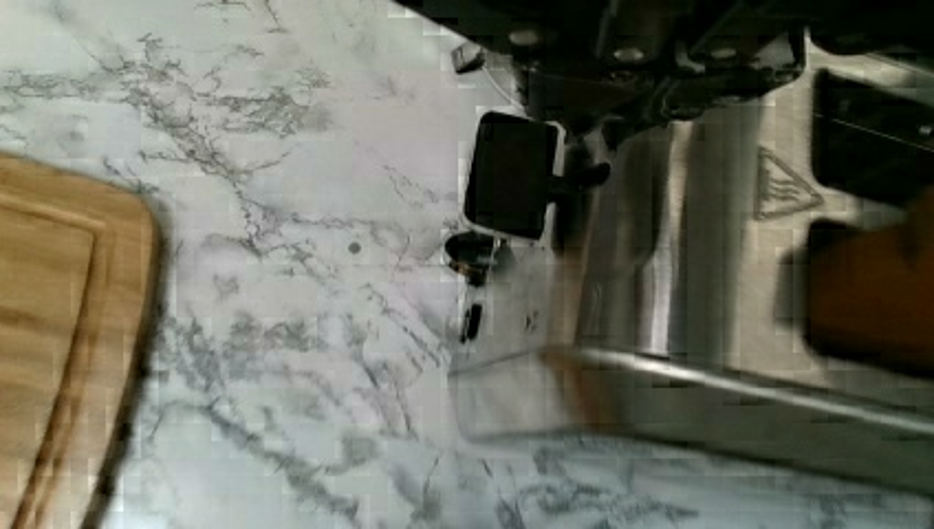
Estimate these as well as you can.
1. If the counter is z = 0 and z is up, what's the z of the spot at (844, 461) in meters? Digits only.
0.180
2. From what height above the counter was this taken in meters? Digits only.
0.346
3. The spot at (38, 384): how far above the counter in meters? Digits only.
0.018
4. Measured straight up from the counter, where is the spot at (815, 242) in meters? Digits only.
0.188
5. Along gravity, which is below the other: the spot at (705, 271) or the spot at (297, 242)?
spot at (297, 242)
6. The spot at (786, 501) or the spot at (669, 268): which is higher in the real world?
spot at (669, 268)
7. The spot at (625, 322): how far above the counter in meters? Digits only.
0.173
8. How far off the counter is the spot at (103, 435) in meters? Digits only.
0.018
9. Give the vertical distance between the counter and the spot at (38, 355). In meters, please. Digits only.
0.018
